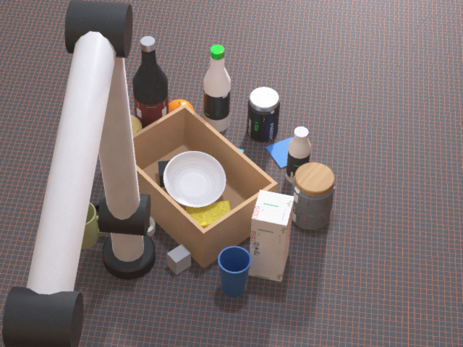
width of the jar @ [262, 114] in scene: 0.07 m.
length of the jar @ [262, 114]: 0.12 m.
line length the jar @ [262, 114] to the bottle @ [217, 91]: 0.11 m.
